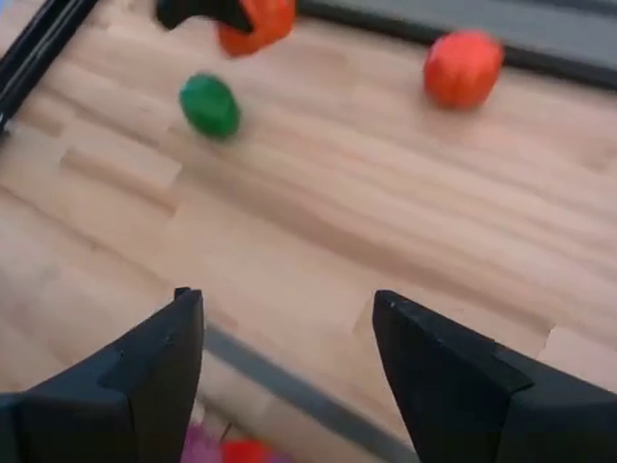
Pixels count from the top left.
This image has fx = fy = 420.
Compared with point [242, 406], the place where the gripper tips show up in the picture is higher.
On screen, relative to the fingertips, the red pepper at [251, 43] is higher.
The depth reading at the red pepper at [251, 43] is 40.6 cm.
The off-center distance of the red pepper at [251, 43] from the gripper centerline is 1.6 cm to the left.
